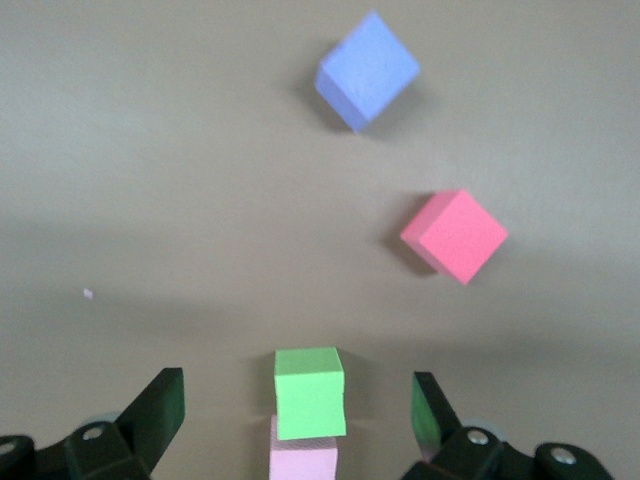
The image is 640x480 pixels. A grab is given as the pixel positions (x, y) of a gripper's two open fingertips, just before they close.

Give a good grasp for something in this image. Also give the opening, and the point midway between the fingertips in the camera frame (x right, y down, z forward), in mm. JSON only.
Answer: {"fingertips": [[418, 270], [484, 203]], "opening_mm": 89, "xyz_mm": [121, -7, 366]}

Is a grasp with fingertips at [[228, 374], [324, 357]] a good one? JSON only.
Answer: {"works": false, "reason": "finger_hits_object"}

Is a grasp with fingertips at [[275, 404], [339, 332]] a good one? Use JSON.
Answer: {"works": false, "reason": "finger_hits_object"}

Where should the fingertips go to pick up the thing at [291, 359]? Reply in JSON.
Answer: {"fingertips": [[266, 392], [350, 386]]}

